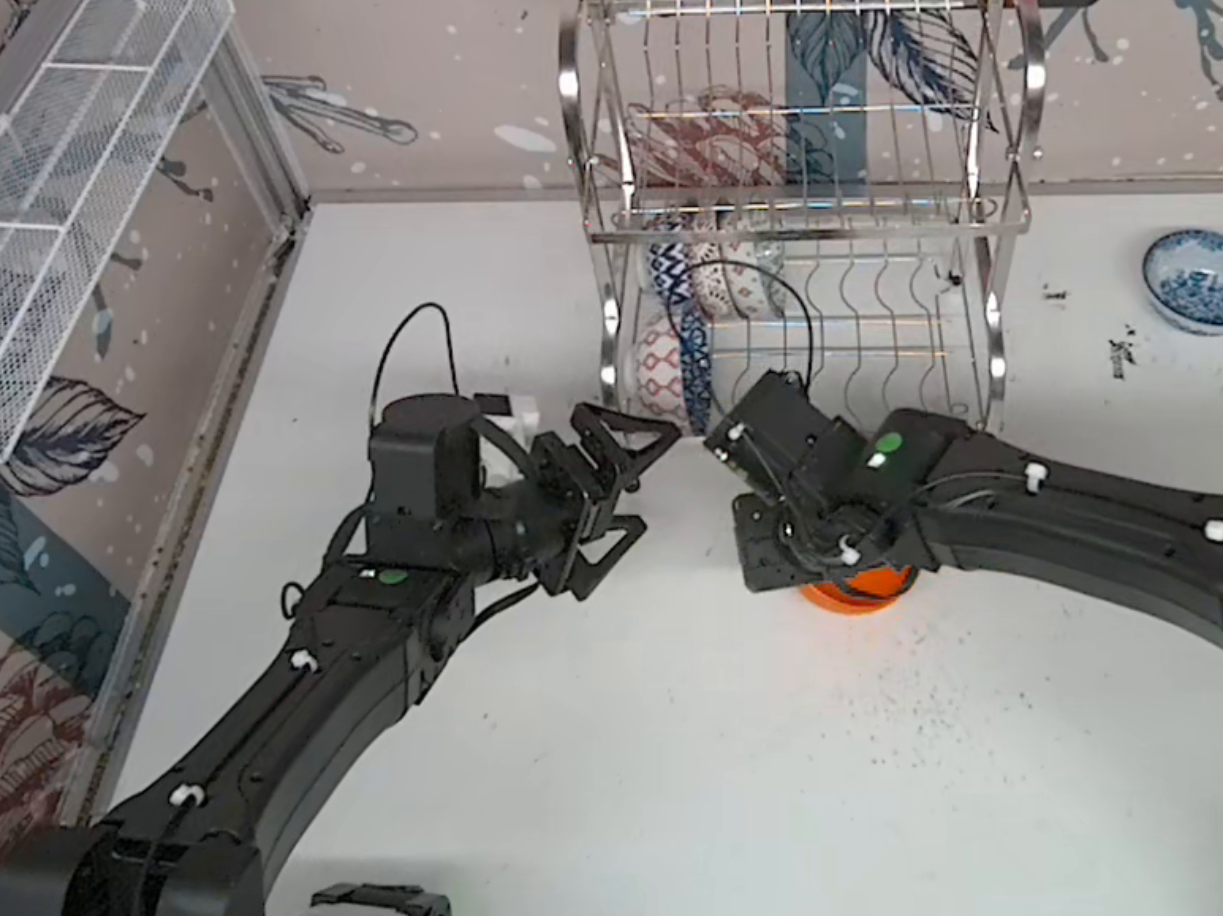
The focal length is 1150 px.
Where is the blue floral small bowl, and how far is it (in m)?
(1200, 279), 1.146 m
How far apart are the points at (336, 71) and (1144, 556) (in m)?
0.969
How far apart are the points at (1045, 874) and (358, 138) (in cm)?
96.6
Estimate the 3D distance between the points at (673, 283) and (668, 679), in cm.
33.0
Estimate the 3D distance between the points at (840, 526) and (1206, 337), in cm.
59.1
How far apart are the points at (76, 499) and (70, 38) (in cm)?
36.7
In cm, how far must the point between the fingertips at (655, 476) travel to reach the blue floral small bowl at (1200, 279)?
60.8
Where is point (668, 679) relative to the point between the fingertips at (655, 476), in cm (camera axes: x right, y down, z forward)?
0.4, 16.7, 5.2
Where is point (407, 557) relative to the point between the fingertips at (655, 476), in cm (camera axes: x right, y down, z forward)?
-12.8, 2.0, -17.1
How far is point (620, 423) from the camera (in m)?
0.798
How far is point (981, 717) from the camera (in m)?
0.881
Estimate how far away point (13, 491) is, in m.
0.854
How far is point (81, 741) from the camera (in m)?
0.911
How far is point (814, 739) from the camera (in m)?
0.868
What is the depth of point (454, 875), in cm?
81.4
